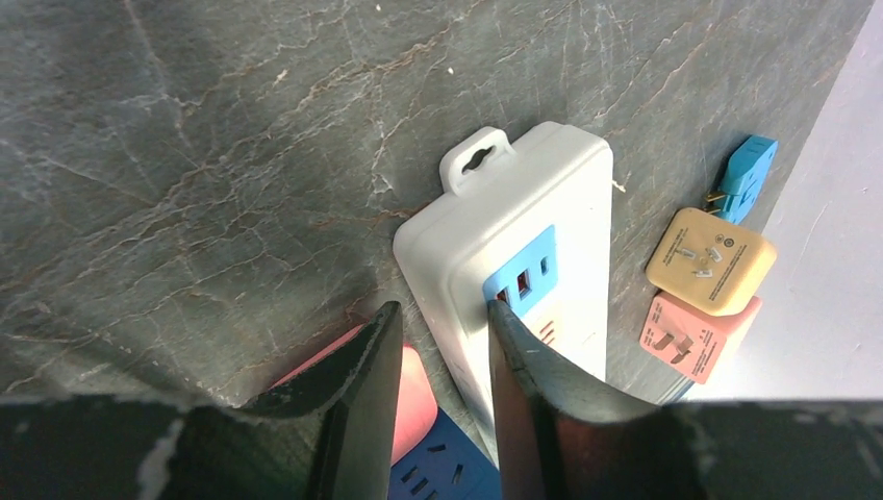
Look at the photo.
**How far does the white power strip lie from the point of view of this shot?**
about 0.137 m

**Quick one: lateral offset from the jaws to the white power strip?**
0.020 m to the right

